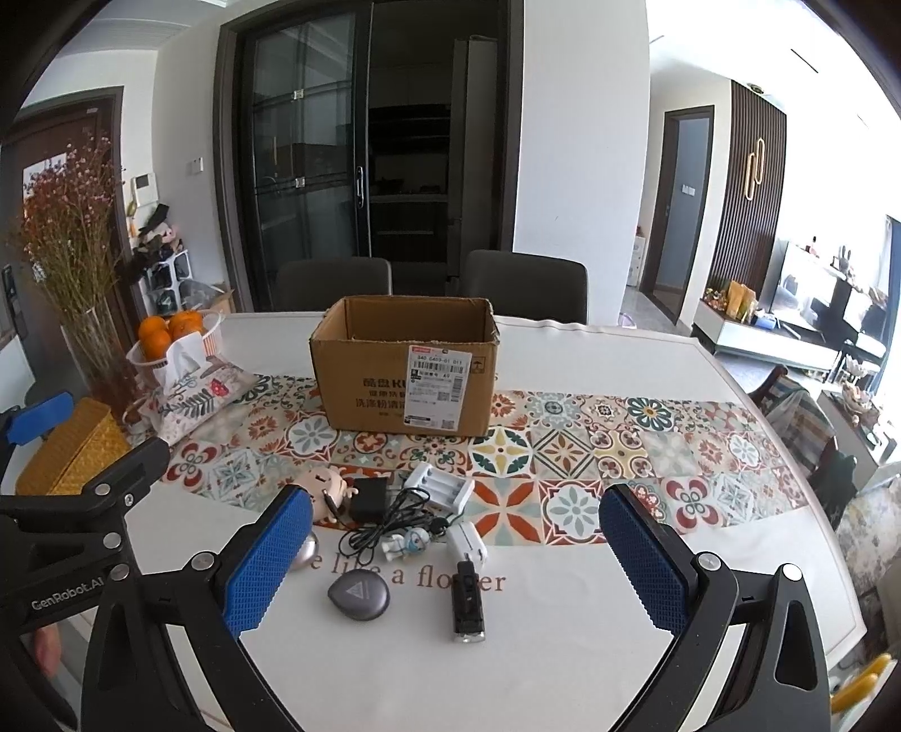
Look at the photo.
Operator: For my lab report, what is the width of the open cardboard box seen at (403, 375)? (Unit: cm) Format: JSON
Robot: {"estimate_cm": 23.6}
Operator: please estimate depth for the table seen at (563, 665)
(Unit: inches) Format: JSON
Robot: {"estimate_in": 9.4}
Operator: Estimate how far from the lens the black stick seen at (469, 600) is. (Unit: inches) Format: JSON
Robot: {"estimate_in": 10.7}
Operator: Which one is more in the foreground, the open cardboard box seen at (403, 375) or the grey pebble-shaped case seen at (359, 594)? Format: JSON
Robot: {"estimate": "grey pebble-shaped case"}
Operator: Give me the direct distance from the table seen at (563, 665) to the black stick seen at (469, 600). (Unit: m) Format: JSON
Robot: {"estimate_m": 0.119}
